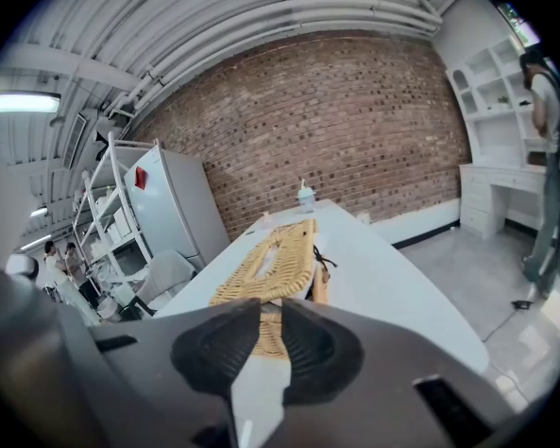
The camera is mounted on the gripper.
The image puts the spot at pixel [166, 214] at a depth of 85.7 cm.
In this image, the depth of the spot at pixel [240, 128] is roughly 121.0 cm.
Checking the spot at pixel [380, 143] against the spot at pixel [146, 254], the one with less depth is the spot at pixel [146, 254].
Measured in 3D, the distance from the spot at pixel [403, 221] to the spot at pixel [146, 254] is 254.0 cm.
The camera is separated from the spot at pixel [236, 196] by 140.3 cm.
